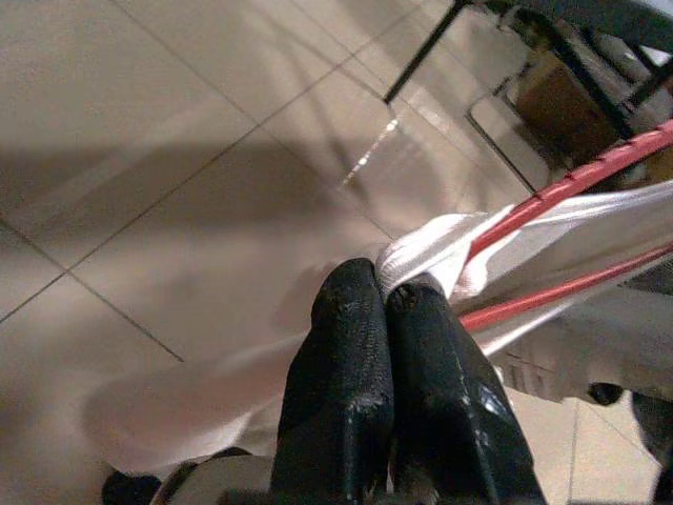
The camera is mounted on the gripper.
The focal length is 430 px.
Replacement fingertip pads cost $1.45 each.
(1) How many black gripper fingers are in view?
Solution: Two fingers
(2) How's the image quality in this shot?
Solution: It's a bit grainy and soft, with some glare on the floor tiles.
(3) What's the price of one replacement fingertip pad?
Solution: $1.45 each
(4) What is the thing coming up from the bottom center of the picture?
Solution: It's a pair of black gripper fingers, closed together.
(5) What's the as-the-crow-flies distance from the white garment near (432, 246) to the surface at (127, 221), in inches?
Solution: 33.4 inches
